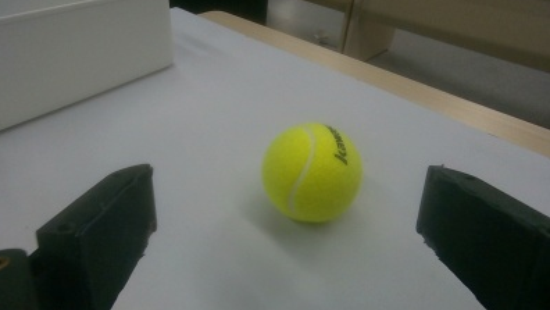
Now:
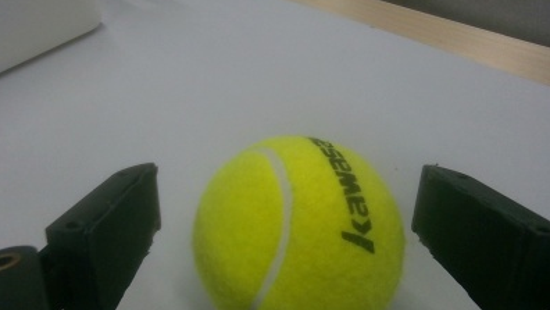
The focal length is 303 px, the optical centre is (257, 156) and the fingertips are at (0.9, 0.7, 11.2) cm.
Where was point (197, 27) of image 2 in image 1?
[240, 70]
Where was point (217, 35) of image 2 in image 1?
[254, 77]
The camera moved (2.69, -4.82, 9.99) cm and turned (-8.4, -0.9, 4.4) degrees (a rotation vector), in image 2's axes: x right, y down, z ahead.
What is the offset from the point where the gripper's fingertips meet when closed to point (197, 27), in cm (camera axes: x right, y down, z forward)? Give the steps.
Match in image 1: (240, 70)
Lens distortion: small
With the camera's turn undone = (240, 70) rotated by (8.4, 0.9, -4.4) degrees = (235, 21)
Parallax in x = 235 - 197 = 38 px
Pixels from centre = 235 - 257 = -22 px
Depth = (focal length * move right - pixels from centre * move ahead) / parallax = (303 * 2.69 - (-22) * 9.99) / 38 = (815.07 - (-219.78)) / 38 = 1034.85 / 38 = 27.2 cm
Right of the camera = (x - centre x) * depth / focal length = (197 - 257) * 27.2 / 303 = -5.4 cm
Down from the camera = (y - centre y) * depth / focal length = (27 - 156) * 27.2 / 303 = -11.6 cm
Offset = (right, down, depth) - fingertips = (-5.4, -11.6, 27.2) - (0.9, 0.7, 11.2) = (-6.3, -12.3, 16.0) cm
Would the fingertips close on that exact spot? no
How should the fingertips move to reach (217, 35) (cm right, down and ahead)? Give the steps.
Match in image 1: (254, 77)
Lens distortion: small
With the camera's turn undone = (254, 77) rotated by (8.4, 0.9, -4.4) degrees = (251, 28)
Parallax in x = 251 - 217 = 34 px
Pixels from centre = 251 - 257 = -6 px
Depth = (focal length * move right - pixels from centre * move ahead) / parallax = (303 * 2.69 - (-6) * 9.99) / 34 = (815.07 - (-59.94)) / 34 = 875.01 / 34 = 25.7 cm
Right of the camera = (x - centre x) * depth / focal length = (217 - 257) * 25.7 / 303 = -3.4 cm
Down from the camera = (y - centre y) * depth / focal length = (35 - 156) * 25.7 / 303 = -10.3 cm
Offset = (right, down, depth) - fingertips = (-3.4, -10.3, 25.7) - (0.9, 0.7, 11.2) = (-4.3, -11.0, 14.5) cm
Would the fingertips close on that exact spot? no
